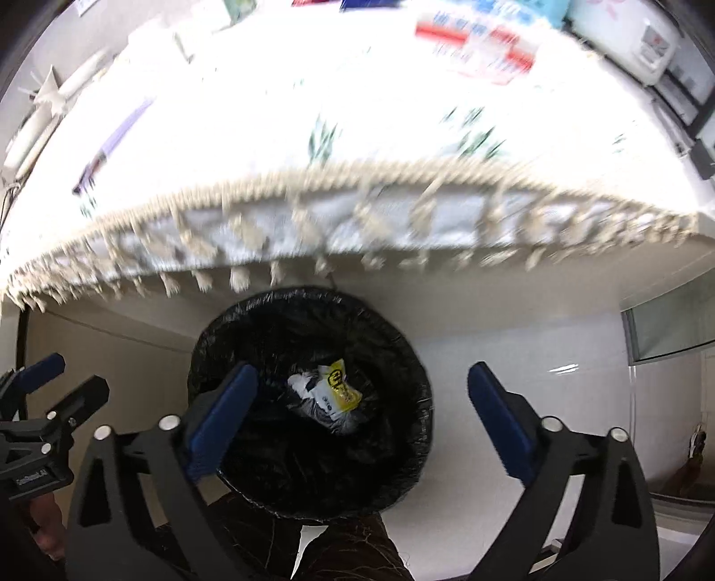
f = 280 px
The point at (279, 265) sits 17 cm from the camera.
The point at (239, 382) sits 9 cm from the camera.
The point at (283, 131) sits 9 cm from the camera.
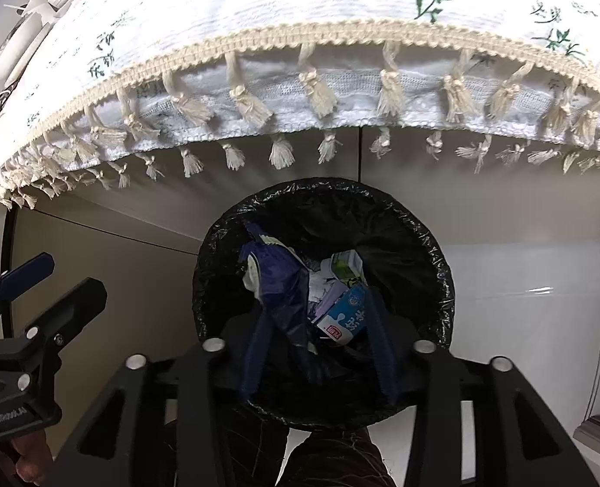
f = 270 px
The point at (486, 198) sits 29 cm from the camera.
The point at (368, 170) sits 25 cm from the camera.
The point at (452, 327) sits 23 cm from the camera.
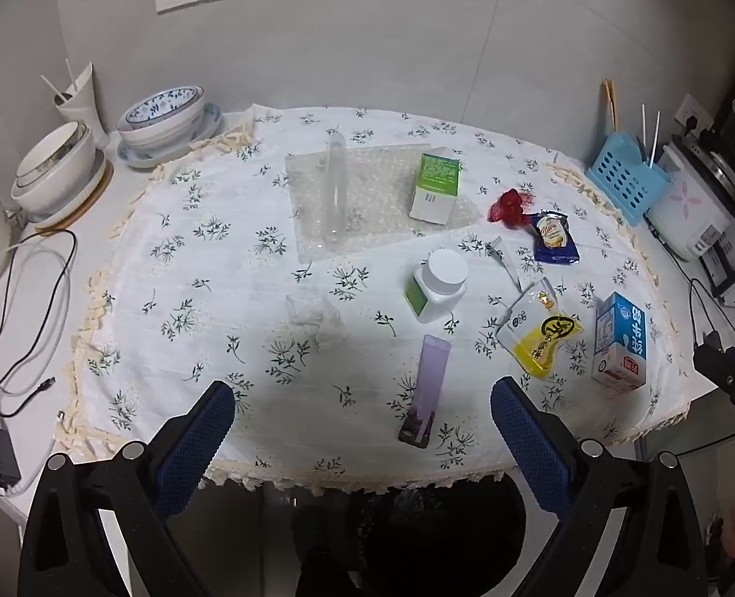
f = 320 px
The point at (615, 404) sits 28 cm from the camera.
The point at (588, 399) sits 28 cm from the camera.
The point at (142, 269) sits 30 cm from the camera.
